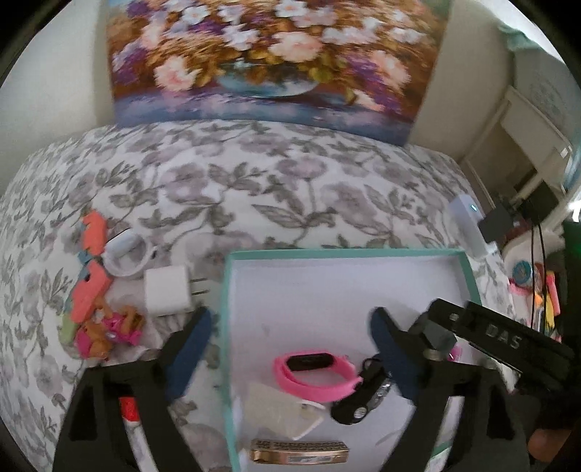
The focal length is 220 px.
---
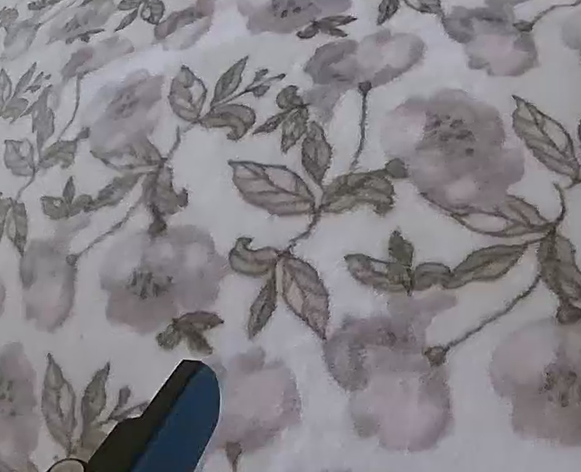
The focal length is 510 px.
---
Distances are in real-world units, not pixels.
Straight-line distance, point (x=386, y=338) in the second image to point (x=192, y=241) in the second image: 4.4 inches.
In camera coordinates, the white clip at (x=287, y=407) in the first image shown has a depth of 4.6 inches.
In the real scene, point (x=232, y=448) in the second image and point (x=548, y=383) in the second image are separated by 5.5 inches, point to point.
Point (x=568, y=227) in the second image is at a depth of 8.2 inches.
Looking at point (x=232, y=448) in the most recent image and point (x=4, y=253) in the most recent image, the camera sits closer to point (x=232, y=448) in the most recent image.
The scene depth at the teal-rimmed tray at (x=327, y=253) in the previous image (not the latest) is 8.0 inches.
